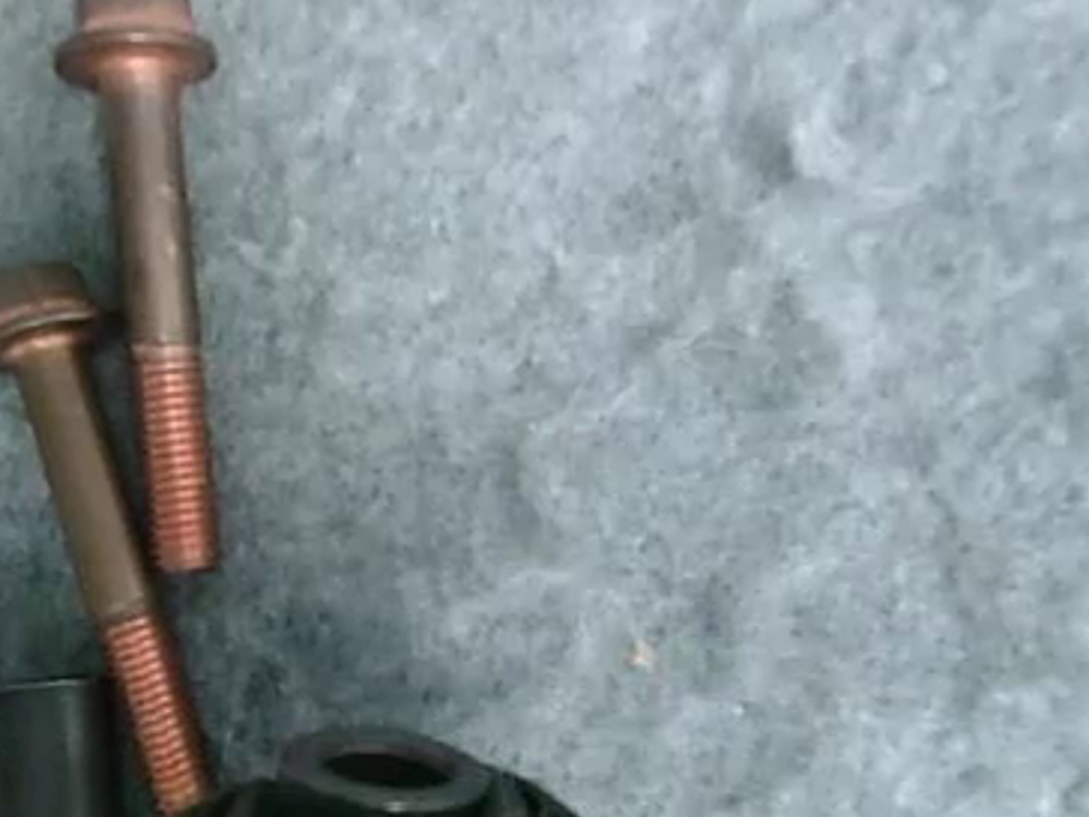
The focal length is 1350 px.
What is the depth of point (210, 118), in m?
0.180
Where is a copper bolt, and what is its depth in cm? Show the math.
Position in the image: (43, 318)
Endpoints: (7, 269), (191, 699)
Span in the image = sqrt((191 - 7)^2 + (699 - 269)^2) = 468 px
True span ≈ 6.0 cm
Distance from the camera = focal length * true span / span in the image = 1350 * 6.0 / 468 = 17.3 cm
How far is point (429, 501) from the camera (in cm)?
16.8
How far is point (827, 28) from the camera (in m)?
0.153
